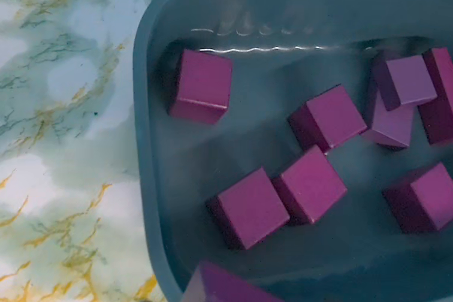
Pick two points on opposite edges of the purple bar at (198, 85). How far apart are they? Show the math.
Real size ≈ 3.0 cm
Endpoints: (177, 81), (230, 93)
Apparent size = √((230 - 177)² + (93 - 81)²) = 54 px
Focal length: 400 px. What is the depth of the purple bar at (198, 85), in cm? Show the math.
Distance from the camera = focal length × real size / apparent size = 400 × 3.0 / 54 = 22.2 cm
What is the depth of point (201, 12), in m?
0.218
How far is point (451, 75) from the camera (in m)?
0.275
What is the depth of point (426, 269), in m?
0.231
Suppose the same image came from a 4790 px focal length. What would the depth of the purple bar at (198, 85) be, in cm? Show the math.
Distance from the camera = focal length × real size / apparent size = 4790 × 3.0 / 54 = 266.1 cm
